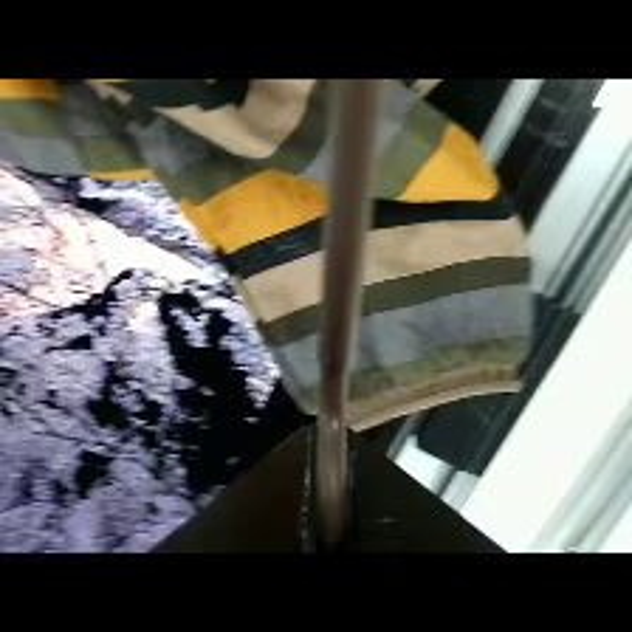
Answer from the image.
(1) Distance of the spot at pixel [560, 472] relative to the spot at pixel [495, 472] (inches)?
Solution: approx. 1.2in
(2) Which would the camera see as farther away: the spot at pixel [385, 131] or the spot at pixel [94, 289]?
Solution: the spot at pixel [94, 289]
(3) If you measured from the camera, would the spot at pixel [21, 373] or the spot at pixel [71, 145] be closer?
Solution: the spot at pixel [71, 145]
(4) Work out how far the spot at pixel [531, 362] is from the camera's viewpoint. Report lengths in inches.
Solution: approx. 12.8in
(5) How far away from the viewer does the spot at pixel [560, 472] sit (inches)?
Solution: approx. 13.3in
